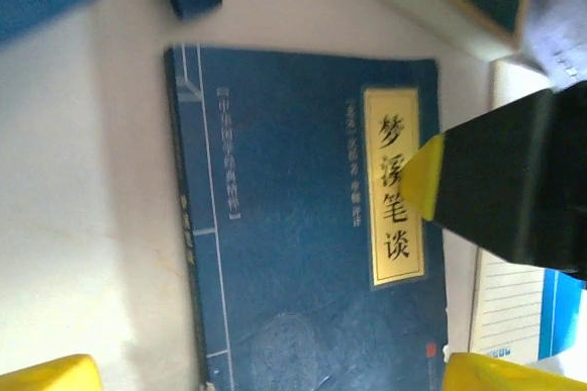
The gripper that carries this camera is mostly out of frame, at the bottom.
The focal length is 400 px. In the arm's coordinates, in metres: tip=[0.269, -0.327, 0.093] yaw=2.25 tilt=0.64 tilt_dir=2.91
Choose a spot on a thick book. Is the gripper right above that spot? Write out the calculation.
Thick book: pixel (318, 278)
Where the gripper would land: (177, 305)
Error right in the picture ≈ 0.060 m
Error up in the picture ≈ 0.006 m
Picture right, in the arm's axes = (cos(yaw), sin(yaw)) = (cos(2.25), sin(2.25)) = (-0.628, 0.778)
Picture up, in the arm's axes = (-sin(yaw), cos(yaw)) = (-0.778, -0.628)
Move = error right × picture right + error up × picture up = 0.060 × (-0.628, 0.778) + 0.006 × (-0.778, -0.628) = (-0.042, 0.043) m
Goal = tip + move = (0.269, -0.327) + (-0.042, 0.043) = (0.227, -0.284) m
Length of the move = √((-0.042)² + 0.043²) = 0.060 m
Lined up (within 0.02 m)? 0.060 ≥ 0.02, so no
